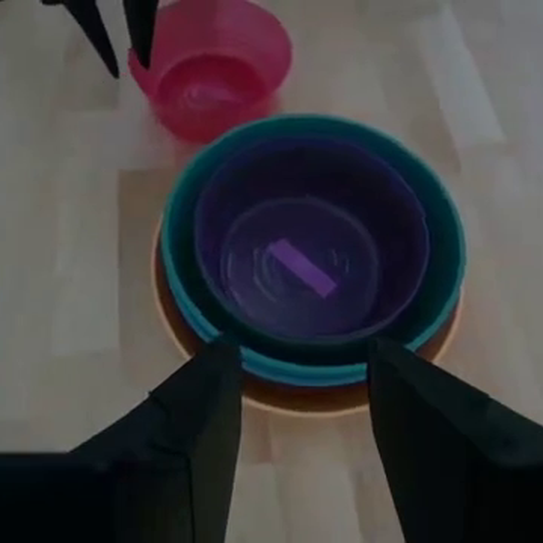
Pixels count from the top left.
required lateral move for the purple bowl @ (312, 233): right
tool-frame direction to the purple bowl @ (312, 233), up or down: down
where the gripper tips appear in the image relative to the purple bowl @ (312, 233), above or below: below
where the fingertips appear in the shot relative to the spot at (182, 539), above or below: above
